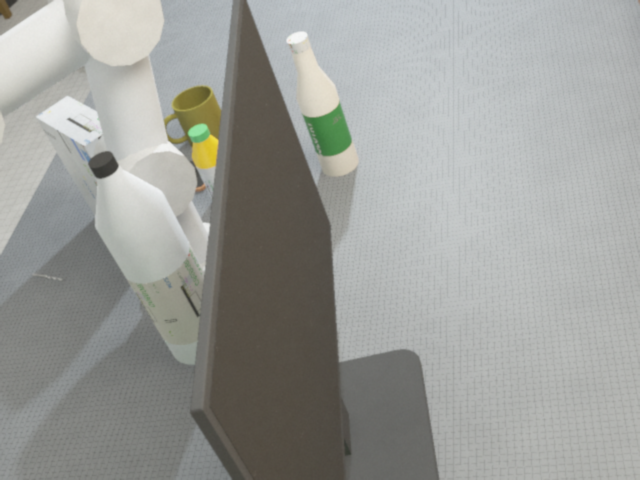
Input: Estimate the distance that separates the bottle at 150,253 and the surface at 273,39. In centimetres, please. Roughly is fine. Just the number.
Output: 86
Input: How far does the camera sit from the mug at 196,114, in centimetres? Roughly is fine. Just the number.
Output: 147
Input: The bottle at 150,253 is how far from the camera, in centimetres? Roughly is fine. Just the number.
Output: 101
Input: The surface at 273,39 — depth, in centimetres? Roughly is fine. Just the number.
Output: 175
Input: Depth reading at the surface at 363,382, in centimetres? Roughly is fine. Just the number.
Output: 102
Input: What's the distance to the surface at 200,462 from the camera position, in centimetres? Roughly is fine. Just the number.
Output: 102
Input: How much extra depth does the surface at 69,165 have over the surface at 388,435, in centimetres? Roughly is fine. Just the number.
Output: 41
